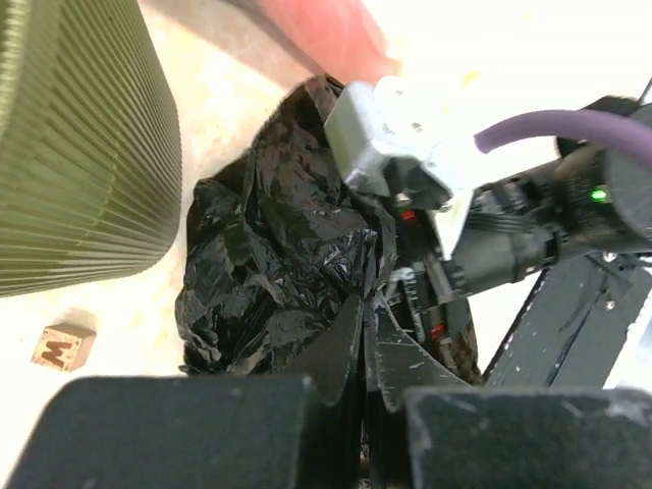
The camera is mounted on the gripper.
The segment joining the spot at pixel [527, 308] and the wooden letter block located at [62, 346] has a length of 421 millimeters.
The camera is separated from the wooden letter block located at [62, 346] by 366 millimeters.
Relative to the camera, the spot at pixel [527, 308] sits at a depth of 437 millimeters.
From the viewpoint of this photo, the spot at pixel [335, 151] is 177 millimeters away.
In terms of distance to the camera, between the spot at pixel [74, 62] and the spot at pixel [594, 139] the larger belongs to the spot at pixel [74, 62].
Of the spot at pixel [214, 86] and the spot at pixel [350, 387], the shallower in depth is the spot at pixel [350, 387].
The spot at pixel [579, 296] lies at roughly 439 millimeters from the camera.
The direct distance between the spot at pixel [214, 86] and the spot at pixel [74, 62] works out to 277 millimeters.
